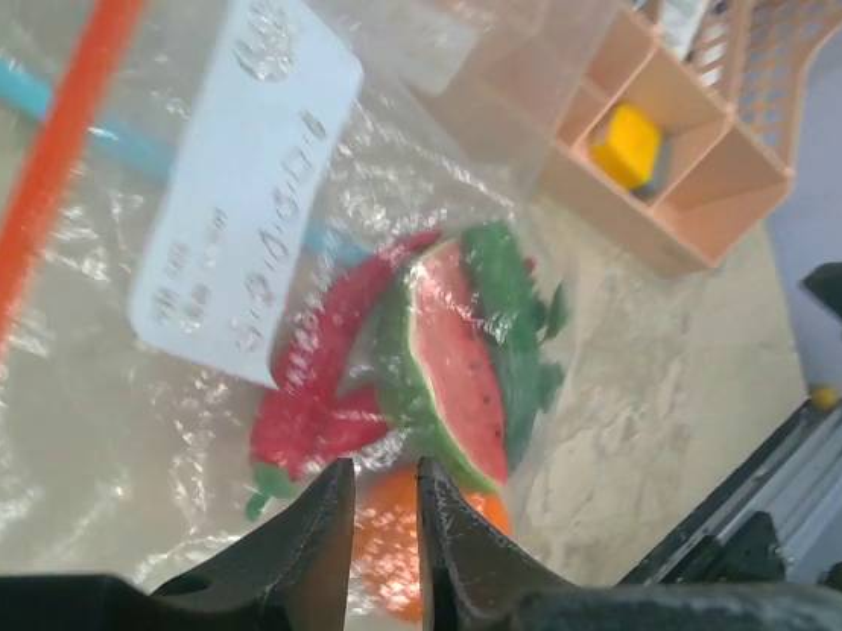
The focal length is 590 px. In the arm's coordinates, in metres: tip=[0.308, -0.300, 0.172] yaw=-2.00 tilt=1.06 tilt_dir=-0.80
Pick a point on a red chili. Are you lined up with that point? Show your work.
Red chili: pixel (310, 364)
Where the gripper would land if lowered vertically: (218, 455)
Offset right in the image ≈ 0.034 m
Offset up in the image ≈ 0.042 m
Image right, in the arm's axes = (cos(yaw), sin(yaw)) = (cos(-2.00), sin(-2.00)) = (-0.416, -0.909)
Image up, in the arm's axes = (-sin(yaw), cos(yaw)) = (0.909, -0.416)
Move = offset right × image right + offset up × image up = 0.034 × (-0.416, -0.909) + 0.042 × (0.909, -0.416) = (0.024, -0.048) m
Goal = tip + move = (0.308, -0.300) + (0.024, -0.048) = (0.332, -0.348) m
Length of the move = √(0.024² + (-0.048)²) = 0.054 m
Lined up (within 0.02 m)? 0.054 ≥ 0.02, so no
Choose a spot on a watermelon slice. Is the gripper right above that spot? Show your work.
Watermelon slice: pixel (438, 391)
Where the gripper would land if lowered vertically: (218, 455)
Offset right in the image ≈ 0.076 m
Offset up in the image ≈ 0.028 m
Image right, in the arm's axes = (cos(yaw), sin(yaw)) = (cos(-2.00), sin(-2.00)) = (-0.416, -0.909)
Image up, in the arm's axes = (-sin(yaw), cos(yaw)) = (0.909, -0.416)
Move = offset right × image right + offset up × image up = 0.076 × (-0.416, -0.909) + 0.028 × (0.909, -0.416) = (-0.006, -0.081) m
Goal = tip + move = (0.308, -0.300) + (-0.006, -0.081) = (0.302, -0.381) m
Length of the move = √((-0.006)² + (-0.081)²) = 0.081 m
Lined up (within 0.02 m)? 0.081 ≥ 0.02, so no
